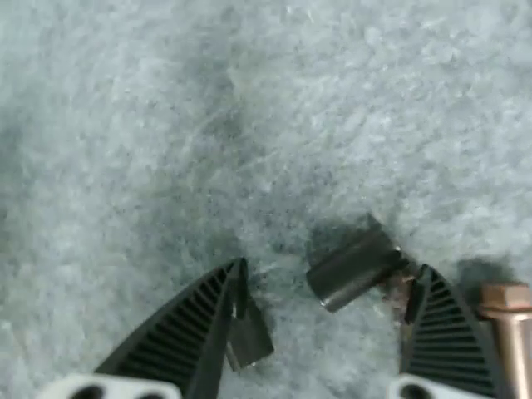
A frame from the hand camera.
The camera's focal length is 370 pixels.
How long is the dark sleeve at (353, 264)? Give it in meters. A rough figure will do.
About 0.03 meters, I think.
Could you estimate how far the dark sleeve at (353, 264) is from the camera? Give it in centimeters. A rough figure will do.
Roughly 13 centimeters.
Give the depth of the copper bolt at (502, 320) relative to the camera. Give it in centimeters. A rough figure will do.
The camera is 11 centimeters from the copper bolt at (502, 320).
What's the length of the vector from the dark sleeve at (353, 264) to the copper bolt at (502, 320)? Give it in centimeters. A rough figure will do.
Roughly 5 centimeters in a straight line.
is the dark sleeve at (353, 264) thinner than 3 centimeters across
Yes.
